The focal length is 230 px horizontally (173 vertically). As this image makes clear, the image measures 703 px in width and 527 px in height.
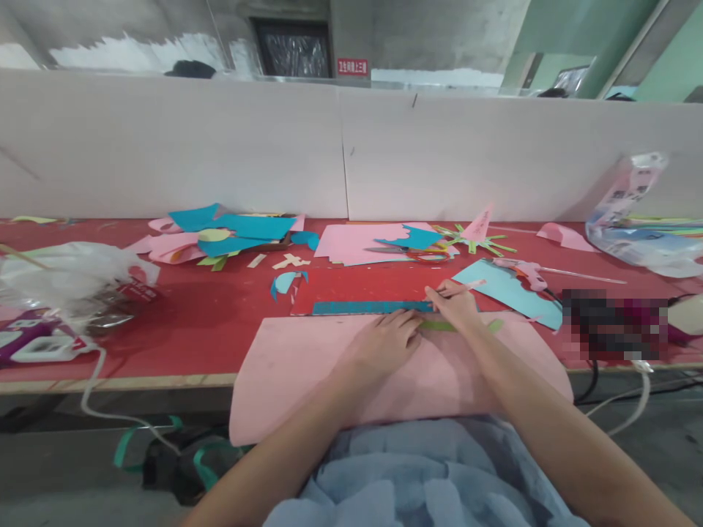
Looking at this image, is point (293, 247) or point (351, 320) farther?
point (293, 247)

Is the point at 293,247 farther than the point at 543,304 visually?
Yes

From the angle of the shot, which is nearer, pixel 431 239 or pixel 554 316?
pixel 554 316

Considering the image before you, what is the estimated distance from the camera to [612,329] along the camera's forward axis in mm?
341

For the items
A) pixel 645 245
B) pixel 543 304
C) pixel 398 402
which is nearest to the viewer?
pixel 398 402

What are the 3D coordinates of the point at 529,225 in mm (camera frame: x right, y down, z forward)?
(588, -167, 692)

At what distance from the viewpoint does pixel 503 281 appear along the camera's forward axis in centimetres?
46.4

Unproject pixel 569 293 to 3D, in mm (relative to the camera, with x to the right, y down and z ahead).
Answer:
(411, 75, 386)

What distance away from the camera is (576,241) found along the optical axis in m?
0.579

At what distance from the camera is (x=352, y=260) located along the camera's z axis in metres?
0.550

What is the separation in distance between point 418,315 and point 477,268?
0.235 meters

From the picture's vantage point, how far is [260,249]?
60.7cm

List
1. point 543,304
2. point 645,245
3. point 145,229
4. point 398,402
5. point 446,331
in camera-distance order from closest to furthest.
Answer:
point 398,402 < point 446,331 < point 543,304 < point 645,245 < point 145,229

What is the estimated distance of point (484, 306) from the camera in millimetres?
406

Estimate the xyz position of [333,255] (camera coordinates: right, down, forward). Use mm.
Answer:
(-40, -25, 572)

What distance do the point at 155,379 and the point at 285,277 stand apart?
256 millimetres

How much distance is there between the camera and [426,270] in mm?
500

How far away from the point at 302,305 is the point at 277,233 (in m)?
0.308

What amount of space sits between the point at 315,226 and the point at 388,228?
0.227 meters

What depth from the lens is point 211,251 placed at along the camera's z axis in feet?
1.895

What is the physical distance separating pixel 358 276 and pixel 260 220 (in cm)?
40.1

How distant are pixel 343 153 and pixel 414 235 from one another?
334 mm

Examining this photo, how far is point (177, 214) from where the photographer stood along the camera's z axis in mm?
687
